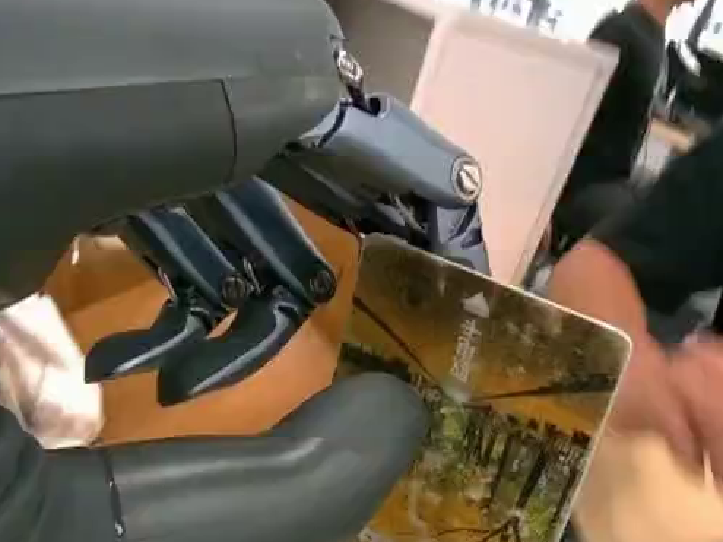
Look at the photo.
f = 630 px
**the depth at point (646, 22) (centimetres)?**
about 154.2 centimetres

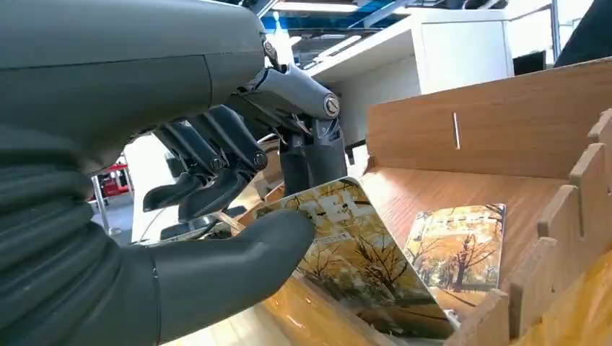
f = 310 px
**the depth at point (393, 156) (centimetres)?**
about 30.8 centimetres

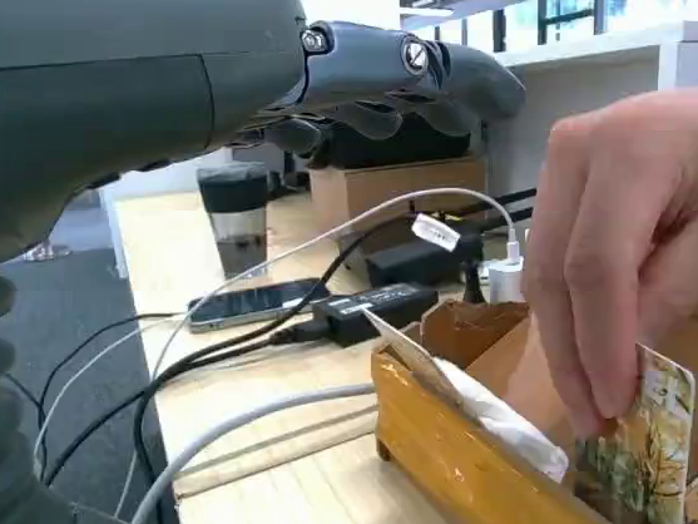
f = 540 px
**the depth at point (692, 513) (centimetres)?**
about 19.5 centimetres

